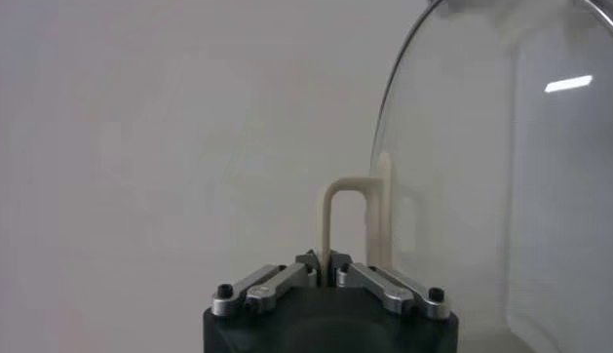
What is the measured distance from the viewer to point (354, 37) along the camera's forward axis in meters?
0.58

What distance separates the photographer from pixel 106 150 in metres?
0.64

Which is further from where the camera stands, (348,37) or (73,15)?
(73,15)

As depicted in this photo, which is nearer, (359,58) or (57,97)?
(359,58)

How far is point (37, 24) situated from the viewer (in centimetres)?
65.4

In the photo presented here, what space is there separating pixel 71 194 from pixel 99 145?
0.387 feet

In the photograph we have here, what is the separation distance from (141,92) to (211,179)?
0.21 m

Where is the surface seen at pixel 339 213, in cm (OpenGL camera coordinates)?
(6.2, -6.8, -59.6)

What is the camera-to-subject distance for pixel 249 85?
1.980ft

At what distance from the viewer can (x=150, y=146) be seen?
2.037 feet

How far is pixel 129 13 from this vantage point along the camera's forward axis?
61.9 cm

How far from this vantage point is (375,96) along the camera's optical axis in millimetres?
581

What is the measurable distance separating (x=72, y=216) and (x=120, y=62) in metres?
0.32

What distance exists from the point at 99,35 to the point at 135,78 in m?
0.12

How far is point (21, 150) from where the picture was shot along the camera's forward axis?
66.8 cm

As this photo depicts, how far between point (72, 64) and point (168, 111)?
228 mm

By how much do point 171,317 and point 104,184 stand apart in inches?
11.60

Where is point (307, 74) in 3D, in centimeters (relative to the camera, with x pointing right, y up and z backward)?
(0.2, 18.6, -59.2)

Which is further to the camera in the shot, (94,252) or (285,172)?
(94,252)

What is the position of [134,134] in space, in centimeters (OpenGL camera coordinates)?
(-33.4, 8.2, -62.2)

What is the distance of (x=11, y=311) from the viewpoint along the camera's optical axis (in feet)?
2.24
